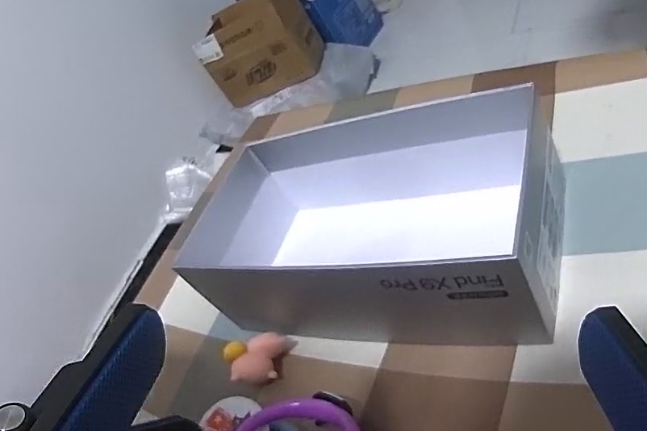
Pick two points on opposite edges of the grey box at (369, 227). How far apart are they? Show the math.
Physical span ≈ 11.4 cm
Opposite edges: (369, 115), (369, 339)
Span in the image = 339 - 115 = 224 px
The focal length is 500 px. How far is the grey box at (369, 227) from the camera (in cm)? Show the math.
Depth = focal length * physical span / span in the image = 500 * 11.4 / 224 = 25.4 cm
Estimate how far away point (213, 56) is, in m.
1.19
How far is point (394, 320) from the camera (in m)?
0.20
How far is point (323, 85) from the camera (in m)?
1.19
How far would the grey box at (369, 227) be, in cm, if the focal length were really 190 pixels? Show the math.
Depth = focal length * physical span / span in the image = 190 * 11.4 / 224 = 9.7 cm
